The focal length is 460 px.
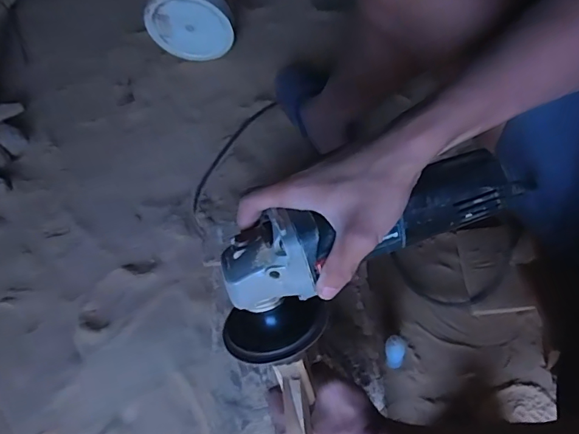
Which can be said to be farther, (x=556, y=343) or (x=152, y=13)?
(x=152, y=13)

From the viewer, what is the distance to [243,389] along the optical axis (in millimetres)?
579

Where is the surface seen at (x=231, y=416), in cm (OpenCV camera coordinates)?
(-6.6, 24.0, 56.0)

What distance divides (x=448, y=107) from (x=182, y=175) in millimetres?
781

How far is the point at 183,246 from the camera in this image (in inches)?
34.49

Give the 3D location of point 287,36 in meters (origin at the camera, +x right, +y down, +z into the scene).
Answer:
(0.005, -0.415, 1.110)

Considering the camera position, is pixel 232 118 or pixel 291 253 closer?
pixel 291 253

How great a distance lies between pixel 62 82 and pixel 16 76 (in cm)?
9.4

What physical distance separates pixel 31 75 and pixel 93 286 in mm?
570

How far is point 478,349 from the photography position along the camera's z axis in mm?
677

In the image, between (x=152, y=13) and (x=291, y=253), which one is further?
(x=152, y=13)

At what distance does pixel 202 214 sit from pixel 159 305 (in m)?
0.186

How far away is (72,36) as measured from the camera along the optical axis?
47.68 inches

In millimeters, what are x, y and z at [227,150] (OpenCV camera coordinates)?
(-121, -135, 1002)

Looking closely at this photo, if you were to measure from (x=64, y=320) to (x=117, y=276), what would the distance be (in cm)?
10.9

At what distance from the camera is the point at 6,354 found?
2.838ft

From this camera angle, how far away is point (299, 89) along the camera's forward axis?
87.8cm

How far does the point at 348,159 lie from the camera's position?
1.133 ft

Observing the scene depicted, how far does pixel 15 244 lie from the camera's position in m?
0.957

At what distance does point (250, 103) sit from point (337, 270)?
0.750 metres

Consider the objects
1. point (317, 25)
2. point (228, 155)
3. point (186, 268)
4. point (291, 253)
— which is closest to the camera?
point (291, 253)

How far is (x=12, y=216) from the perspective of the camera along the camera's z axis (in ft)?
3.244

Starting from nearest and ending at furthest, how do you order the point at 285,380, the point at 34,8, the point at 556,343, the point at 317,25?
the point at 285,380 < the point at 556,343 < the point at 317,25 < the point at 34,8
